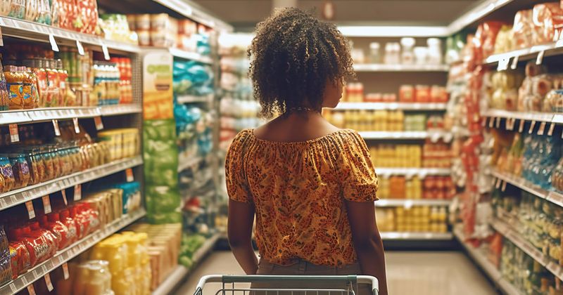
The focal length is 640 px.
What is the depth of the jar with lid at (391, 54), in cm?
709.8
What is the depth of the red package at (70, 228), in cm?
358.8
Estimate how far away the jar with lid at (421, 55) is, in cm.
706.6
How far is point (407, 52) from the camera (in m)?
7.05
